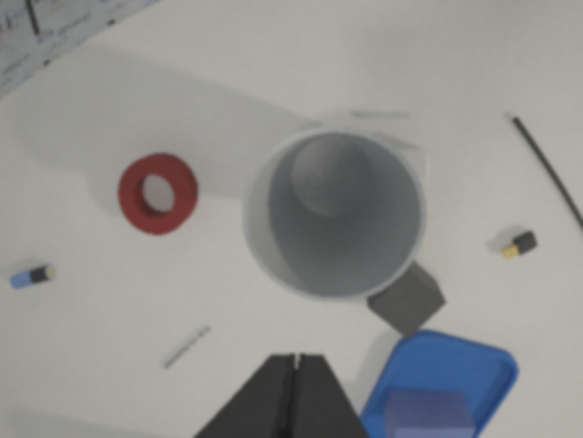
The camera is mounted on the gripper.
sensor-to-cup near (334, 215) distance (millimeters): 312
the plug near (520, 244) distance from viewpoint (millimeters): 300
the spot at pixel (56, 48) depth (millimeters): 1098
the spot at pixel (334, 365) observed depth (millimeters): 356
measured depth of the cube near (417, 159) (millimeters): 281
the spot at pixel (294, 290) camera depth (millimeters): 220
